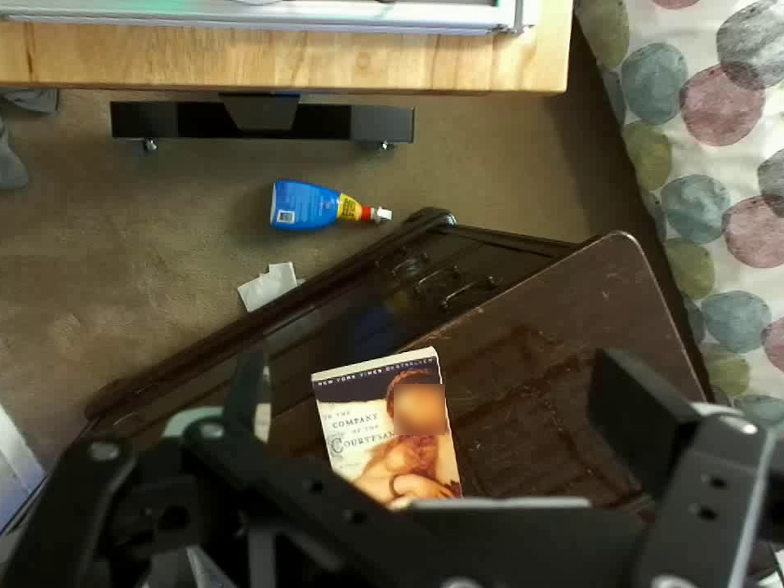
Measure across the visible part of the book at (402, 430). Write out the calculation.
Physical size ≈ 13.2 cm
Edges: (327, 448), (449, 420)
Apparent size = sqrt((449 - 327)^2 + (448 - 420)^2) = 125 px
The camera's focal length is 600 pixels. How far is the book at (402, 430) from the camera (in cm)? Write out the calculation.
Depth = focal length * physical size / apparent size = 600 * 13.2 / 125 = 63.4 cm
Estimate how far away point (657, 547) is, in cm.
7.7
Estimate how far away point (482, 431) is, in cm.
67.1
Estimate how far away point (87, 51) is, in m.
0.556
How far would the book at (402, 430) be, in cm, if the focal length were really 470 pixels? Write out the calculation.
Depth = focal length * physical size / apparent size = 470 * 13.2 / 125 = 49.6 cm
